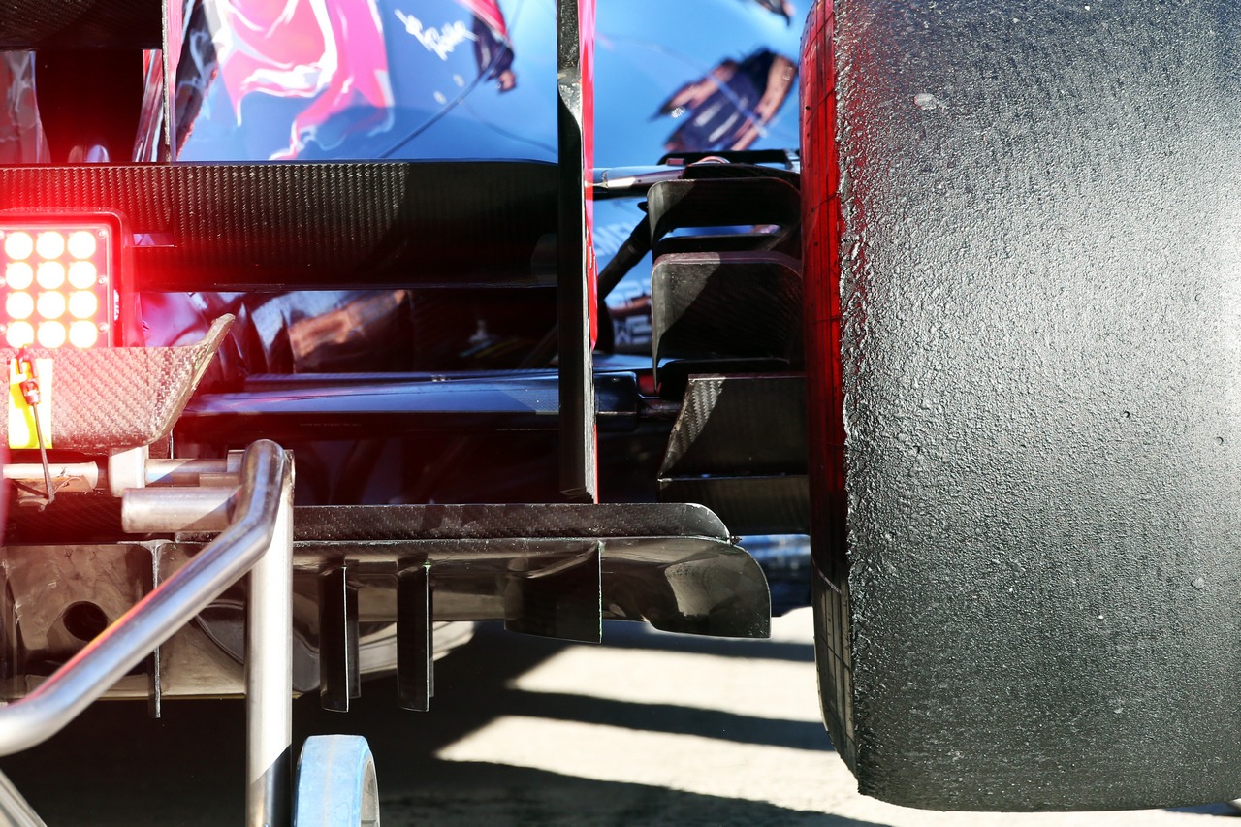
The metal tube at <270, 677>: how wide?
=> 27 mm
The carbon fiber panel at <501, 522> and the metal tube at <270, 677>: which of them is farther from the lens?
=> the carbon fiber panel
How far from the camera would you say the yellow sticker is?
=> 915 mm
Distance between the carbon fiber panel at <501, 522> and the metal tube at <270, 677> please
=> 205 mm
